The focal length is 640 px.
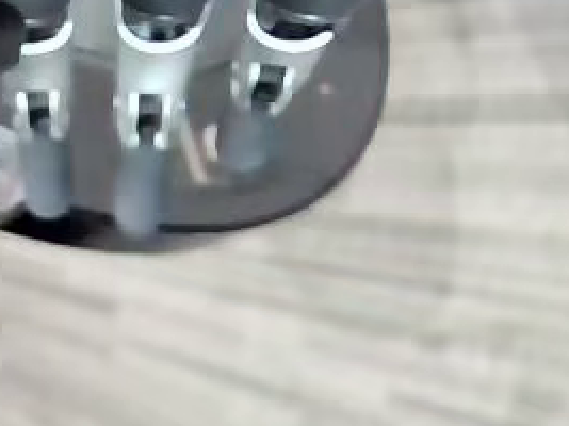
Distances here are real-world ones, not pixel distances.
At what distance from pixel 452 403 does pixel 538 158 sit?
234 millimetres

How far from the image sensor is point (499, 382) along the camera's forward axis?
63.2 cm

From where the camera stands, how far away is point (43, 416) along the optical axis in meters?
1.106

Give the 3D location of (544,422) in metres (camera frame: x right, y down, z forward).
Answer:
(0.215, 0.181, 0.612)

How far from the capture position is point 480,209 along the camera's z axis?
0.638 meters

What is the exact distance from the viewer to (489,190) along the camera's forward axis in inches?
24.96

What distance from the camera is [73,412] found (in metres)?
1.045

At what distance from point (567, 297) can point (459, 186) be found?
0.128 metres

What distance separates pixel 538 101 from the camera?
0.612 meters

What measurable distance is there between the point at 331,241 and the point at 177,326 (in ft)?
0.904

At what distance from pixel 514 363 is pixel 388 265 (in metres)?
0.139

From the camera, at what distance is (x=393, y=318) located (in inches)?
27.12

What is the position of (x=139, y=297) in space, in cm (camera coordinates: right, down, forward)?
(-21.0, 12.4, 92.4)

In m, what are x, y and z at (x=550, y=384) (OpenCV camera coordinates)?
(0.218, 0.147, 0.610)

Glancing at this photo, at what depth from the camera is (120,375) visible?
96.3 cm

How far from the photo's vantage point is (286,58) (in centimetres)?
11.4
